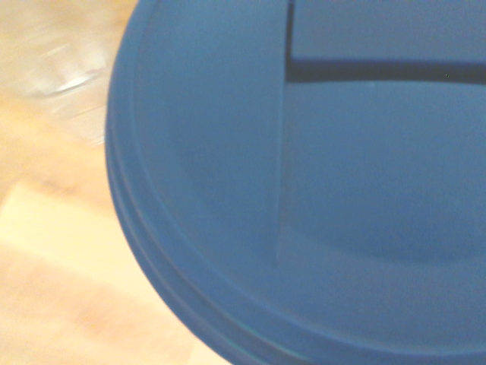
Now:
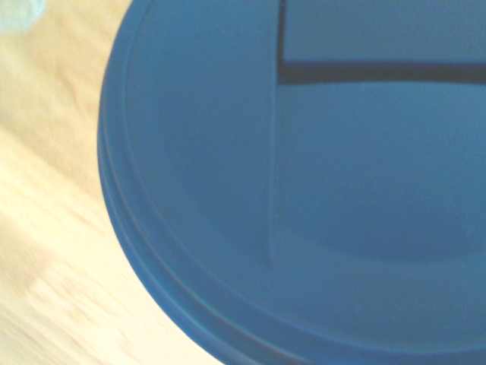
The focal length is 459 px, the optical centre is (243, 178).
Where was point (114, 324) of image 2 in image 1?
out of view
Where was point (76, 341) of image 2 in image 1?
out of view
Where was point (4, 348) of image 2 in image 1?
out of view
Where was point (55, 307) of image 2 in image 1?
out of view
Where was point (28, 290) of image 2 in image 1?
out of view
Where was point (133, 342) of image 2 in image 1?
out of view
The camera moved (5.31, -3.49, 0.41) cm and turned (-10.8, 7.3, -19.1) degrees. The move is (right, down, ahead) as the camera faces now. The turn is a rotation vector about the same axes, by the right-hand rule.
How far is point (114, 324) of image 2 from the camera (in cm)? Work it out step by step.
Same point in image 1: out of view, so can't triangulate
Depth ≈ 42.2 cm
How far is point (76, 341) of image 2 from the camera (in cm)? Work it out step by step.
Same point in image 1: out of view, so can't triangulate
Depth ≈ 41.2 cm
